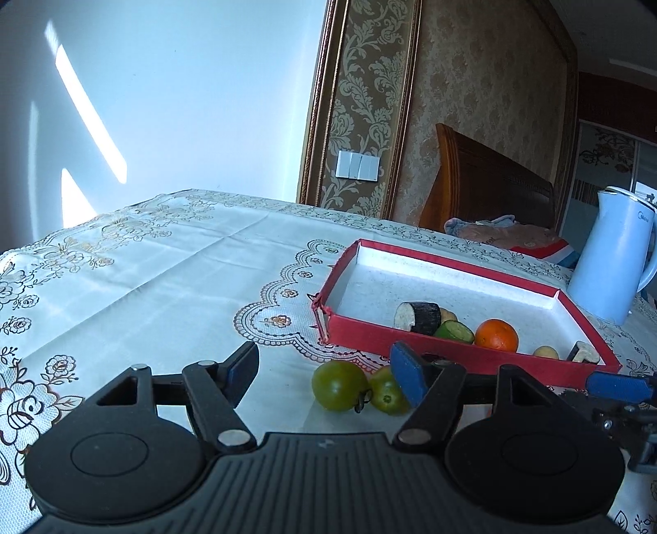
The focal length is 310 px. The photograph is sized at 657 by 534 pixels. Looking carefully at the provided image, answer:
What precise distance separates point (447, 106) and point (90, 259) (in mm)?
1429

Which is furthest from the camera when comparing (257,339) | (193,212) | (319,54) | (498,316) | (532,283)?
(319,54)

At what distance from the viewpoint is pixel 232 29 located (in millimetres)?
662

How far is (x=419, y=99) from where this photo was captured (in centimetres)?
107.7

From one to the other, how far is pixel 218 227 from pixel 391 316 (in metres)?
0.316

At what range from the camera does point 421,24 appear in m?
0.902

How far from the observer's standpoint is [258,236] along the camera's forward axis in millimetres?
460

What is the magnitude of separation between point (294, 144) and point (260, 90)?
0.203 m

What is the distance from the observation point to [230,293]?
29.6 centimetres

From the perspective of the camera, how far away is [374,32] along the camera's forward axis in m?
0.806

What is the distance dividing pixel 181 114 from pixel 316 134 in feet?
1.350

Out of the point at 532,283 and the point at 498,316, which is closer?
the point at 498,316

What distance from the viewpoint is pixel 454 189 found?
1.197m

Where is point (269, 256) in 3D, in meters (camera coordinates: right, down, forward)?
(-0.072, -0.022, 0.397)

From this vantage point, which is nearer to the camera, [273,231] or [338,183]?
[273,231]

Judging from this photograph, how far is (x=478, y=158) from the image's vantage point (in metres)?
1.300

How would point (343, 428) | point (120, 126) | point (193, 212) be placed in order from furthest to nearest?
1. point (120, 126)
2. point (193, 212)
3. point (343, 428)

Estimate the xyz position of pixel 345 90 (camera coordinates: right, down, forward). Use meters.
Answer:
(0.067, -0.586, 0.859)

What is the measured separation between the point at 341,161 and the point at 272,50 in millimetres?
432

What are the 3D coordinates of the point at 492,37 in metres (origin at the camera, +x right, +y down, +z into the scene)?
(0.946, -1.333, 1.146)

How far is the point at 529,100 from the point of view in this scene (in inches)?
60.30

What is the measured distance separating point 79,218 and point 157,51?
530mm

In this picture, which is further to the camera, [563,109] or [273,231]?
[563,109]
